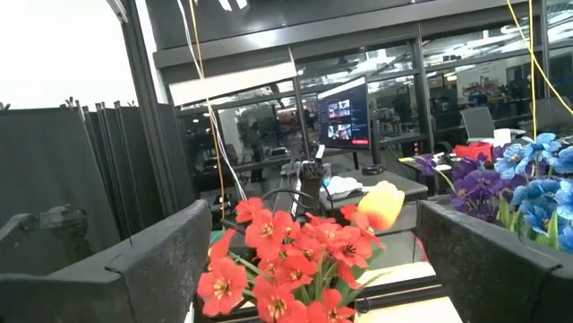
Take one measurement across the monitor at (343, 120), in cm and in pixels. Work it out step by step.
Physical size ≈ 30.7 cm
Edge pixels: (342, 84), (345, 148)
Size in pixels = √((345 − 342)² + (148 − 84)²) = 64 px
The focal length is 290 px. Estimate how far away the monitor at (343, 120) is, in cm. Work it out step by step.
Depth = focal length × physical size ÷ size in pixels = 290 × 30.7 ÷ 64 = 139.1 cm
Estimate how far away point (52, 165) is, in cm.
201.2
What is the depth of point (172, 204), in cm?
72.5
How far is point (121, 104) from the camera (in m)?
2.607
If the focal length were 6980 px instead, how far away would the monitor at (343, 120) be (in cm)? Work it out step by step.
Depth = focal length × physical size ÷ size in pixels = 6980 × 30.7 ÷ 64 = 3348.2 cm
